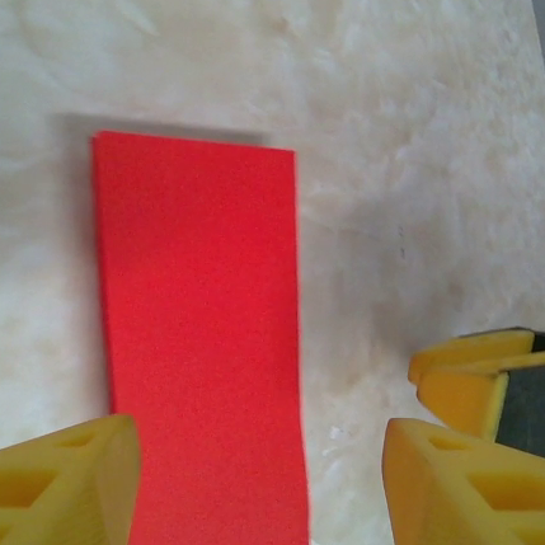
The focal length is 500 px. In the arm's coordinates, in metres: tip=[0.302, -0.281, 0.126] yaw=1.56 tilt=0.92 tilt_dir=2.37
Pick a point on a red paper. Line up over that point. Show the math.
Red paper: at (196, 216)
Spot straight below the gripper: (51, 392)
Gap right in the image ≈ 0.049 m
Gap up in the image ≈ 0.070 m
Image right, in the arm's axes = (cos(yaw), sin(yaw)) = (cos(1.56), sin(1.56)) = (0.011, 1.000)
Image up, in the arm's axes = (-sin(yaw), cos(yaw)) = (-1.000, 0.011)
Move = gap right × image right + gap up × image up = 0.049 × (0.011, 1.000) + 0.070 × (-1.000, 0.011) = (-0.069, 0.050) m
Target = tip + move = (0.302, -0.281) + (-0.069, 0.050) = (0.233, -0.231) m
Length of the move = √((-0.069)² + 0.050²) = 0.085 m
Lined up already (within 0.02 m)? 0.085 ≥ 0.02, so no
